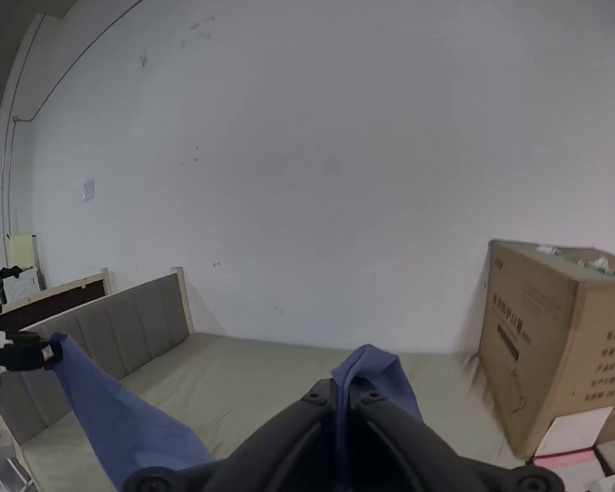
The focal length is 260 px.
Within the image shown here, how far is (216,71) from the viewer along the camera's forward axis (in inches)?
46.08

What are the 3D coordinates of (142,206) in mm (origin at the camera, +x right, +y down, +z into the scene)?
(-1021, -261, 1445)

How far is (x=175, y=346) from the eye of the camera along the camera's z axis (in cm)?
125.1

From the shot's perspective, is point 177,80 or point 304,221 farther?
point 177,80

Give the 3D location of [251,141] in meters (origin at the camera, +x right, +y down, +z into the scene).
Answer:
(-0.262, -0.481, 1.155)

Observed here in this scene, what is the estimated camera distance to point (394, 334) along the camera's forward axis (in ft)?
3.474

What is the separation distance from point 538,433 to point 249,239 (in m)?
1.291

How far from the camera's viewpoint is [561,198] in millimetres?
725

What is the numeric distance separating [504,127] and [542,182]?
268 mm

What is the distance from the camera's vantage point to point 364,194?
102.9 centimetres

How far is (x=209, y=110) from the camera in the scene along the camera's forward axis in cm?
121.0

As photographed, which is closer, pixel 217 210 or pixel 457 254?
pixel 457 254

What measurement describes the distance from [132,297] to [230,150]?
0.824 meters

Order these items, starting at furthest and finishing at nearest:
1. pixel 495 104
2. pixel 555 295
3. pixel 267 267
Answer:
pixel 267 267, pixel 495 104, pixel 555 295

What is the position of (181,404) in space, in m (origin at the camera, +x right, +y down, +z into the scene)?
(-0.468, 0.543, 0.767)

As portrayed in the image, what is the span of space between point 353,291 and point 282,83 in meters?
0.989

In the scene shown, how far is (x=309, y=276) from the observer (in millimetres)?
1153

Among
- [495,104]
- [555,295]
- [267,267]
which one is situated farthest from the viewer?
[267,267]

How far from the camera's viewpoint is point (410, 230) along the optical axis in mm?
988

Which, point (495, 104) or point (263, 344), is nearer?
point (495, 104)

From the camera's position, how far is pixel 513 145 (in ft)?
2.580

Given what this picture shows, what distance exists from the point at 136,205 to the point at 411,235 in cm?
158.5

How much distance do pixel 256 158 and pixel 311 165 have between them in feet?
0.871
